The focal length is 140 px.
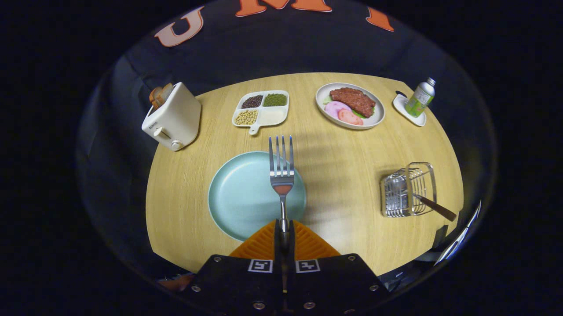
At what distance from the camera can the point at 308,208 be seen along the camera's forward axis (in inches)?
10.79

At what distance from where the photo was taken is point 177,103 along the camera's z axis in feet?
0.93

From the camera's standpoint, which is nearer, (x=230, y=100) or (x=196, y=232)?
(x=196, y=232)

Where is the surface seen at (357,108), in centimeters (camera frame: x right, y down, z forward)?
(20.1, -17.5, 33.6)

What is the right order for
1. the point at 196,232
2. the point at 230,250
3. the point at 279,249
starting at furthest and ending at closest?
the point at 196,232
the point at 230,250
the point at 279,249

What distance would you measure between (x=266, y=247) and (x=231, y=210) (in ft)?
0.75

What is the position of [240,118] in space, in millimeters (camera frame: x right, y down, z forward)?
(-133, -154, 392)

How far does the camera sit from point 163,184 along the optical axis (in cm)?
34.2

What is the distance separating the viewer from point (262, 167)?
316 millimetres

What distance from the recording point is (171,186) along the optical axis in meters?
0.34

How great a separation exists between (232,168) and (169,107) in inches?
10.11

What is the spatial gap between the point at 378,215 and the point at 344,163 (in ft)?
0.51

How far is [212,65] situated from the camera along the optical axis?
1.444 feet

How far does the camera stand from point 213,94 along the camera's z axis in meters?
0.52

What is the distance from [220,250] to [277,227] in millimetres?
261

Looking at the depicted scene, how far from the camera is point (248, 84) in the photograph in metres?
0.51

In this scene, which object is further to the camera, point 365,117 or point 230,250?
point 365,117

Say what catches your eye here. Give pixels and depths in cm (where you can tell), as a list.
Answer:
- fork (282,175)
- spoon (433,206)
- plate (246,197): 29.4 cm
